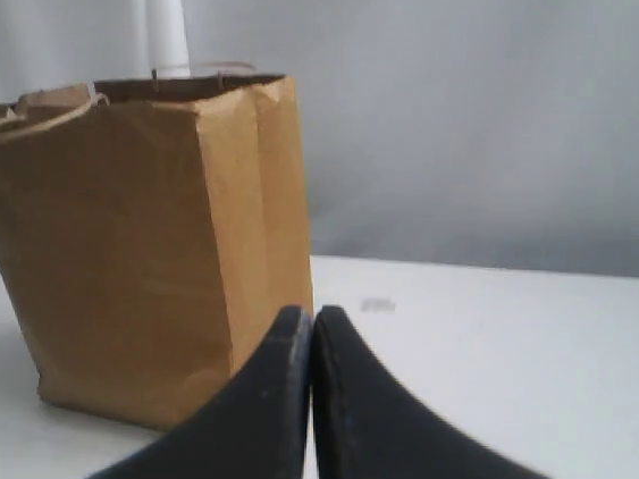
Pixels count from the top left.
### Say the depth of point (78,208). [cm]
40.1 cm.

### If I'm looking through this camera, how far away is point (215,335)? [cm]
39.4 cm.

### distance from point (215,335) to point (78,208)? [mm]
135 mm.

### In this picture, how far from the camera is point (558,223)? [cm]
75.8 cm.

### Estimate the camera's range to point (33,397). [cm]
51.8 cm.

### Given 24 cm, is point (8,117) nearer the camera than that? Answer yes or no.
No.

